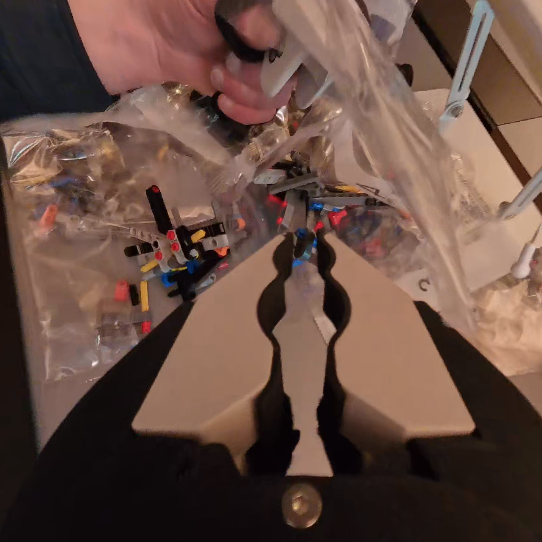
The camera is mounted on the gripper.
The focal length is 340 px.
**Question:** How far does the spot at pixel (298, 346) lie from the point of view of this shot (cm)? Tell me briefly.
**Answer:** Maybe 27.9 cm.

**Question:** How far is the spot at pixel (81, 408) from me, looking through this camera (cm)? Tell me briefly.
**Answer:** It's roughly 7.1 cm from the lens.

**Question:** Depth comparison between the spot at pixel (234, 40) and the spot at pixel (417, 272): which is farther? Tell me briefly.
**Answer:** The spot at pixel (417, 272), it's more distant.

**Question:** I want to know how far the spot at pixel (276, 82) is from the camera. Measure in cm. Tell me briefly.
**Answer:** Around 19.4 cm.

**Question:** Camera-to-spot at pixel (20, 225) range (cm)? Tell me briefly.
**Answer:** The depth is 29.2 cm.

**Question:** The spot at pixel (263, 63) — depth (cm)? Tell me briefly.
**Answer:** The camera is 20.5 cm from the spot at pixel (263, 63).

